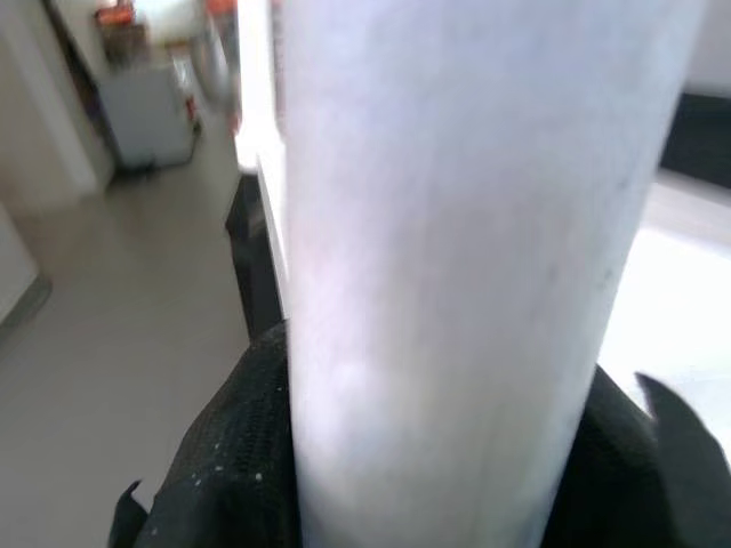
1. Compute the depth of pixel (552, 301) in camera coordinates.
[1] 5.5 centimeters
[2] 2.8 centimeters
[1] 5.5 centimeters
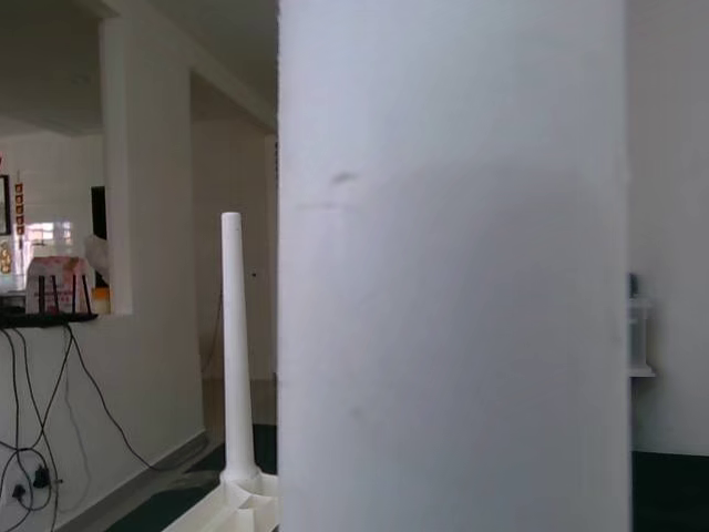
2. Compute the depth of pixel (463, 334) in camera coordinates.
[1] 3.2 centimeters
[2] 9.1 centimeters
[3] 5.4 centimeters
[2] 9.1 centimeters
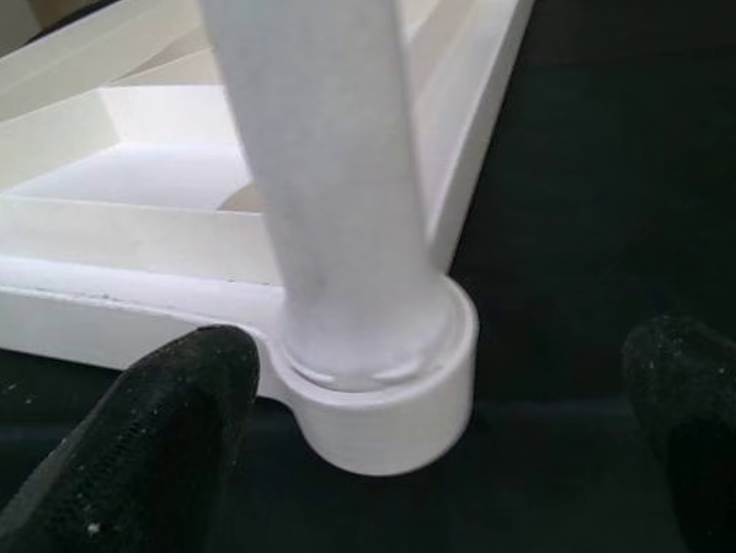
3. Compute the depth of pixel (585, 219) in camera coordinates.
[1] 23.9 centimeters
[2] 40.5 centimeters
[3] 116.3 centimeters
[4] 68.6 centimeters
[1] 23.9 centimeters
